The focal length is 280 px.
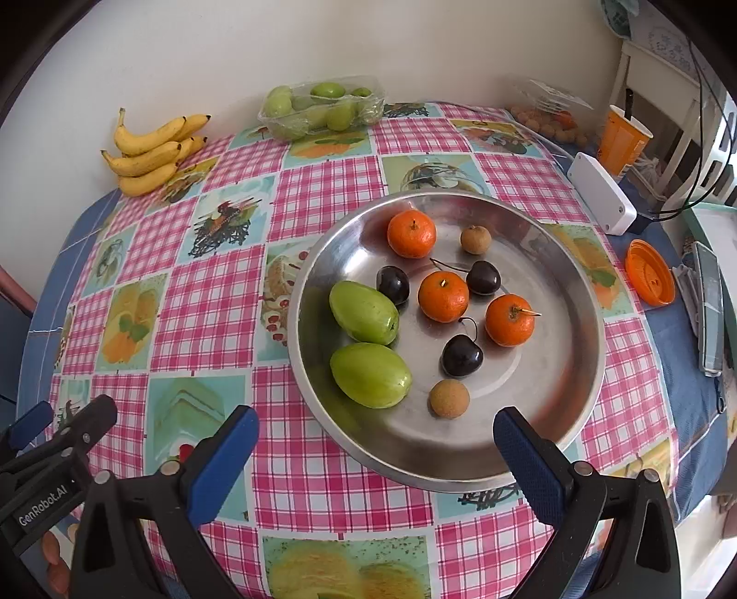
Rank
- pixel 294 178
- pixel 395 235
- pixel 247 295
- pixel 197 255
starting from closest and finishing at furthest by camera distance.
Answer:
pixel 395 235
pixel 247 295
pixel 197 255
pixel 294 178

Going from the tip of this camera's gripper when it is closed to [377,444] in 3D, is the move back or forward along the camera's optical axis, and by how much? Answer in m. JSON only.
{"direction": "forward", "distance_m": 0.031}

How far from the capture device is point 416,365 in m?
0.199

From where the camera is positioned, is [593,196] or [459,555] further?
[593,196]

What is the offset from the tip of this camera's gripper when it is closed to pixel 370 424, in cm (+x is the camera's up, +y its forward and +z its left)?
(-2.8, 4.6, 0.4)

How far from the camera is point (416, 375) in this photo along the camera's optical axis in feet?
0.643

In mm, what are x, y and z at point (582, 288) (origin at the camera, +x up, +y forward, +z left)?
(29, 181, -168)

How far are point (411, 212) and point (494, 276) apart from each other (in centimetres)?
8.3

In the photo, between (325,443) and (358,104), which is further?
(358,104)

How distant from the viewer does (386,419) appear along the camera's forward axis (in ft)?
0.599

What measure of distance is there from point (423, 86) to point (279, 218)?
1.215 ft

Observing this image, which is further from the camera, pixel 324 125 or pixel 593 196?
pixel 324 125

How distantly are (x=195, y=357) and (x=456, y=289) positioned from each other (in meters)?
0.220

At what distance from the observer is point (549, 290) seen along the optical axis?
20.8 centimetres

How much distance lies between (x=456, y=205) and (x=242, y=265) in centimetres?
20.8

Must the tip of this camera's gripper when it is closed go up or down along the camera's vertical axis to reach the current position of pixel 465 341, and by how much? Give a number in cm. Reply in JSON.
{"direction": "up", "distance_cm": 2.6}

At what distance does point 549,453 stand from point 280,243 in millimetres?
264

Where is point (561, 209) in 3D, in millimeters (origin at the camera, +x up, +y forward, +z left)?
(134, 259, -219)

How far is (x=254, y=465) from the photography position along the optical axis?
0.173 meters

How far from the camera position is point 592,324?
169 millimetres

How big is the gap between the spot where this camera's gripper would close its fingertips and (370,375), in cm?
3.7

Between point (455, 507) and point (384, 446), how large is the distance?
0.066m

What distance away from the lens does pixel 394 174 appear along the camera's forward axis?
0.947 ft

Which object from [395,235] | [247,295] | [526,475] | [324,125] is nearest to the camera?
[526,475]

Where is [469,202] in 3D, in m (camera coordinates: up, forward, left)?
(0.109, 0.227, -0.085)

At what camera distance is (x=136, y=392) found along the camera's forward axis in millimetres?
200

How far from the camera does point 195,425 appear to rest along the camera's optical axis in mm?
186
